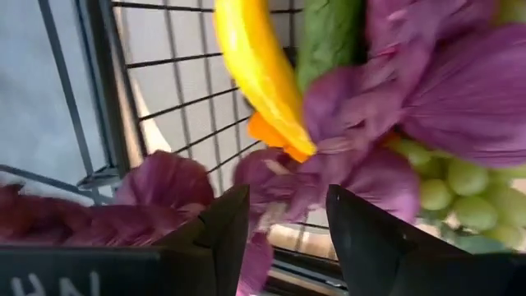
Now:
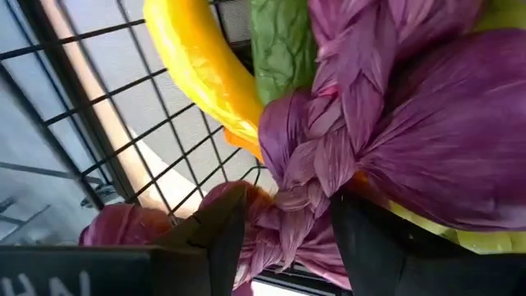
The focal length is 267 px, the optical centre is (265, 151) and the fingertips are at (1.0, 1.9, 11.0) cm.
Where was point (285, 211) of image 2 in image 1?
[329, 154]
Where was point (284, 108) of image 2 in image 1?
[334, 78]
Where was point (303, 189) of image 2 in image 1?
[352, 132]
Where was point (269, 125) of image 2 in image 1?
[318, 91]
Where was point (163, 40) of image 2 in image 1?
[229, 33]
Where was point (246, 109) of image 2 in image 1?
[287, 96]
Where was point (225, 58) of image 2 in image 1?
[278, 53]
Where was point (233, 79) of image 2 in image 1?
[281, 71]
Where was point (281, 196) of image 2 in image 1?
[327, 141]
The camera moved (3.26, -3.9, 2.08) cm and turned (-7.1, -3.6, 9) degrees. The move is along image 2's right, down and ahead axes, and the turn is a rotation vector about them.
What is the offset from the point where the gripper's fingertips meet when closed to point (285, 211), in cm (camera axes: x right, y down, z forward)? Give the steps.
Match in image 1: (329, 154)
Lens distortion: small
Without the rotation = (329, 154) rotated by (7.1, 3.6, -9) degrees = (345, 109)
Parallax in y = 109 - 211 = -102 px
Pixels from centre = 109 - 151 = -42 px
Depth = (focal length * move down - pixels from centre * move ahead) / parallax = (267 * (-3.9) - (-42) * 2.08) / (-102) = (-1041.3 - (-87.36)) / (-102) = -953.94 / (-102) = 9.4 cm
Right of the camera = (x - centre x) * depth / focal length = (285 - 265) * 9.4 / 267 = 0.7 cm
Down from the camera = (y - centre y) * depth / focal length = (211 - 151) * 9.4 / 267 = 2.1 cm
From the fingertips = (right, down, depth) - fingertips = (0.7, 2.1, 9.4) - (1.0, 1.9, 11.0) = (-0.3, 0.2, -1.6) cm
Between the fingers? yes
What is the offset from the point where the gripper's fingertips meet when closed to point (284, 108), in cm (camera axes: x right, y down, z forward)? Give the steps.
Match in image 1: (334, 78)
Lens distortion: small
Without the rotation = (334, 78) rotated by (7.1, 3.6, -9) degrees = (340, 27)
Parallax in y = 27 - 108 = -81 px
Pixels from centre = 27 - 151 = -124 px
Depth = (focal length * move down - pixels from centre * move ahead) / parallax = (267 * (-3.9) - (-124) * 2.08) / (-81) = (-1041.3 - (-257.92)) / (-81) = -783.38 / (-81) = 9.7 cm
Right of the camera = (x - centre x) * depth / focal length = (284 - 265) * 9.7 / 267 = 0.7 cm
Down from the camera = (y - centre y) * depth / focal length = (108 - 151) * 9.7 / 267 = -1.6 cm
From the fingertips = (right, down, depth) - fingertips = (0.7, -1.6, 9.7) - (1.0, 1.9, 11.0) = (-0.3, -3.5, -1.3) cm
Between the fingers? no
